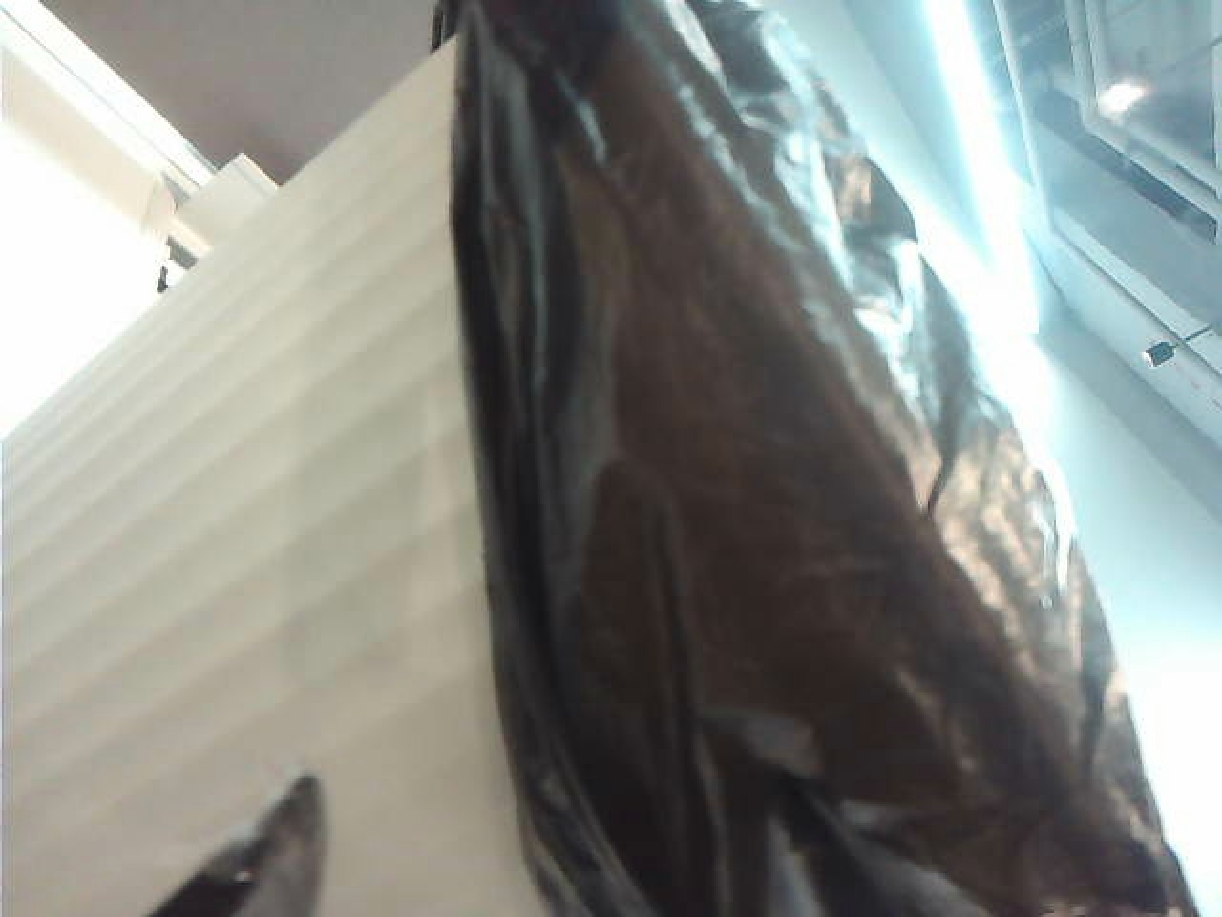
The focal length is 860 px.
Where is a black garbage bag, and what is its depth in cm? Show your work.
Pixel: (808, 679)
Edges: (482, 491), (1018, 439)
Apparent size = sqrt((1018 - 482)^2 + (491 - 439)^2) = 539 px
Real size: about 6.2 cm
Depth = focal length * real size / apparent size = 860 * 6.2 / 539 = 9.9 cm
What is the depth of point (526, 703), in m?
0.105
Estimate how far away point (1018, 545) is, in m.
0.095
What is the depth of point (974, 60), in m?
4.694
